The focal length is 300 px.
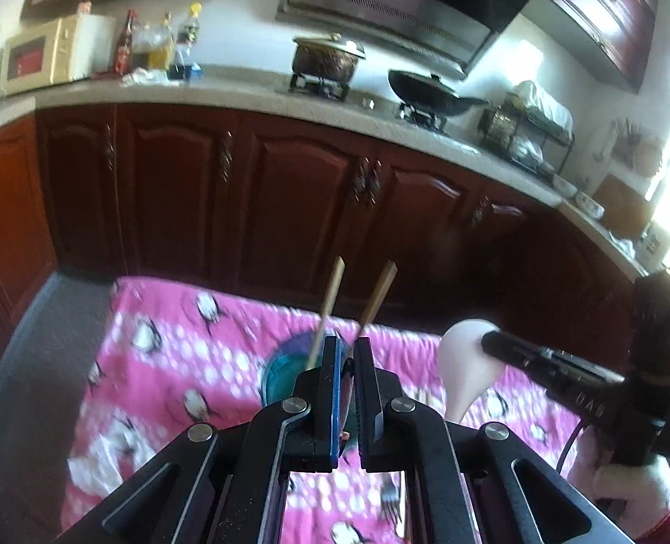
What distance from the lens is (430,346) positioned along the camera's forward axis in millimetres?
464

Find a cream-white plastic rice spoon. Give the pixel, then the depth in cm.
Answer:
(464, 372), 19.7 cm

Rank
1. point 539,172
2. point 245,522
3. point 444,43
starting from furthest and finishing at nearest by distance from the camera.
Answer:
point 539,172 > point 444,43 > point 245,522

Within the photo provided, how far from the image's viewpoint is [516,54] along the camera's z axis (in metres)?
1.02

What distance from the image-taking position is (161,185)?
80.2 cm

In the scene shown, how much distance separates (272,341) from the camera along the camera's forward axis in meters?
0.42

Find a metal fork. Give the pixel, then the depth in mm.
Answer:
[391, 499], 298 mm

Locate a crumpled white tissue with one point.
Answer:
(95,465)

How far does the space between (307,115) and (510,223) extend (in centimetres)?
83.4

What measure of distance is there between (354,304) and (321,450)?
114.3 centimetres

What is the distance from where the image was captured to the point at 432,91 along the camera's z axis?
84.5 cm

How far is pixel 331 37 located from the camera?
30.66 inches

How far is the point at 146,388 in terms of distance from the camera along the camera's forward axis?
0.32 metres

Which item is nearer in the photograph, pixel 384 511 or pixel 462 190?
pixel 384 511

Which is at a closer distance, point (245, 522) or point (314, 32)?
point (245, 522)

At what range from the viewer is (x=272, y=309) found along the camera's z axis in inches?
17.25

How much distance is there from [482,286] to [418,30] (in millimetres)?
1153

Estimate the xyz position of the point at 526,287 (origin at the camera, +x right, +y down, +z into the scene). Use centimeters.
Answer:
(80.6, 6.4, 110.1)

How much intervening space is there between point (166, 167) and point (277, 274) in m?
0.54

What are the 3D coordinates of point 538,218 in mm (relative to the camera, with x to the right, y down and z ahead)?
(821, -222, 1017)
